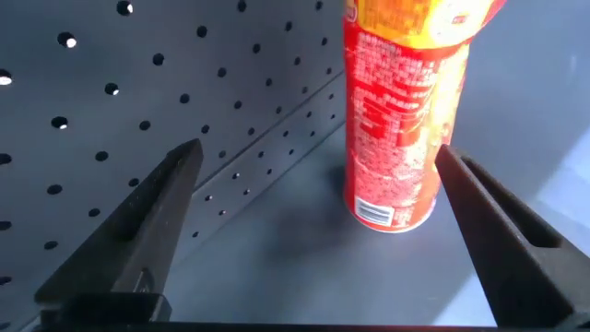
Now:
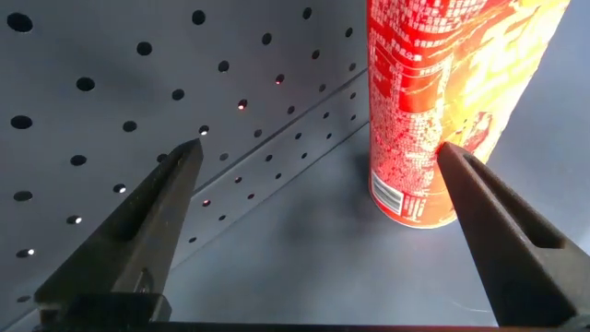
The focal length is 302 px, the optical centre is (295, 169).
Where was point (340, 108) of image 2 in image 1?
[302, 124]
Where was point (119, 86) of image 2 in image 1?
[90, 119]
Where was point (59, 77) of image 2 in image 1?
[34, 116]
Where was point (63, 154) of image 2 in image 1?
[39, 185]
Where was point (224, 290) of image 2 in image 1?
[203, 304]
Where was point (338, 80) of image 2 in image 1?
[297, 100]
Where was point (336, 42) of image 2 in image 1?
[291, 67]
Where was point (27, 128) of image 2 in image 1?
[3, 164]
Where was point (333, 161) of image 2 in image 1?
[300, 174]
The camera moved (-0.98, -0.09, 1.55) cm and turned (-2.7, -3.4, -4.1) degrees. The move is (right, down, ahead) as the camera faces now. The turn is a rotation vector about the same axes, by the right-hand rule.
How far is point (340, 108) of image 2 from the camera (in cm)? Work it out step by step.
Match in image 1: (302, 124)
Lens distortion: small
Without the rotation = (302, 124) rotated by (2.7, 3.4, 4.1) degrees = (324, 110)
Parallax in x = 324 − 340 = -16 px
Pixels from centre = 324 − 295 = 29 px
Depth = (focal length × move right − pixels from centre × move ahead) ÷ parallax = (302 × (-0.98) − 29 × 1.55) ÷ (-16) = (-295.96 − 44.95) ÷ (-16) = -340.91 ÷ (-16) = 21.3 cm
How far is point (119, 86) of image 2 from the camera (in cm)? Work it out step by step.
Match in image 1: (90, 119)
Lens distortion: small
Without the rotation = (90, 119) rotated by (2.7, 3.4, 4.1) degrees = (118, 93)
Parallax in y = 93 − 86 = 7 px, too small to triangulate
Depth by eye ≈ 11.8 cm
